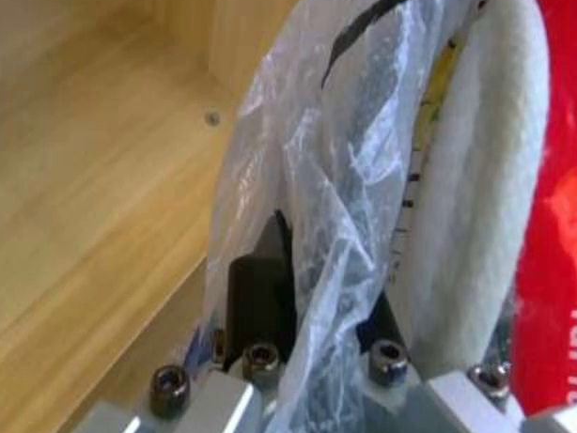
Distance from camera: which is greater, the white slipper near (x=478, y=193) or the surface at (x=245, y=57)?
the surface at (x=245, y=57)
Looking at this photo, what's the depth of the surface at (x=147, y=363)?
about 0.303 m
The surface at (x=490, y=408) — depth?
about 0.083 m
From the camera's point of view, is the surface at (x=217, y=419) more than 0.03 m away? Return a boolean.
true
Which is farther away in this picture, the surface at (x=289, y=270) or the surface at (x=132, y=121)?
the surface at (x=132, y=121)
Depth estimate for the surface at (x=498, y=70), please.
about 0.107 m
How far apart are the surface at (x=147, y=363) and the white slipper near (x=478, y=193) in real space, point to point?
about 0.254 m
